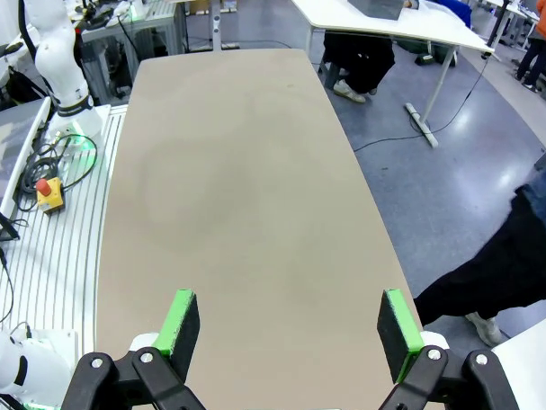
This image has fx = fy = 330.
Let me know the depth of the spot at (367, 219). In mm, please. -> Depth: 683 mm.
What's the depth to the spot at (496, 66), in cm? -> 334.3 cm.
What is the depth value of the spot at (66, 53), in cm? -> That's 68.1 cm.
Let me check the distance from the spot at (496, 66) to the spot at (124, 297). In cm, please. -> 475.2 cm
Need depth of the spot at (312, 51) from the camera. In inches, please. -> Looks like 112.9 in.
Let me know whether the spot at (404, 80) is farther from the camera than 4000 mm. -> no
